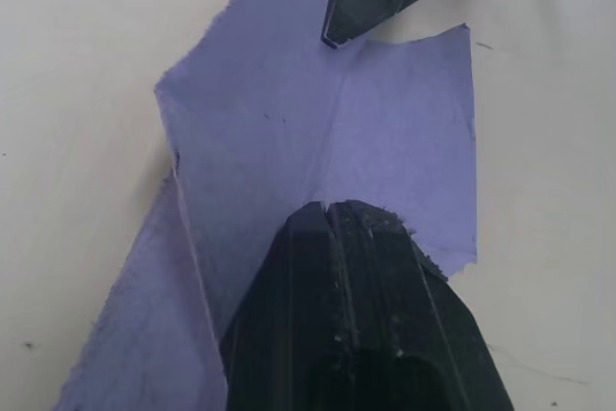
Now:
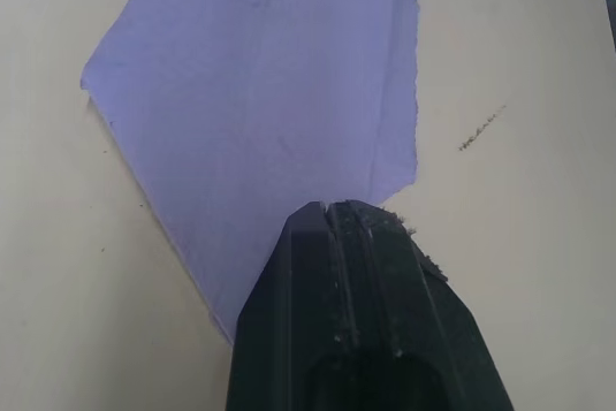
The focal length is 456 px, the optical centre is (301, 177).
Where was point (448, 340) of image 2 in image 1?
on the gripper
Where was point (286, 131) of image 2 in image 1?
hidden
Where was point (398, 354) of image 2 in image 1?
on the gripper
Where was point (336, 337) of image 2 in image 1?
on the gripper
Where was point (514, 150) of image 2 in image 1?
out of view
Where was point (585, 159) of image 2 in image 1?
out of view
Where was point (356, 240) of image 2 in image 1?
on the gripper
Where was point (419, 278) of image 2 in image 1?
on the gripper
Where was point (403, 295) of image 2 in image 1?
on the gripper
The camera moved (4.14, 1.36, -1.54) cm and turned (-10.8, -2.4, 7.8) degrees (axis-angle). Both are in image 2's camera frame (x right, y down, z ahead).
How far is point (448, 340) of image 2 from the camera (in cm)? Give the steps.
In image 1: it moves with the camera, so can't triangulate
Estimated depth: about 5.9 cm
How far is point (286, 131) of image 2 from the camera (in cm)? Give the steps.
In image 1: hidden, so can't triangulate
Estimated depth: about 10.8 cm
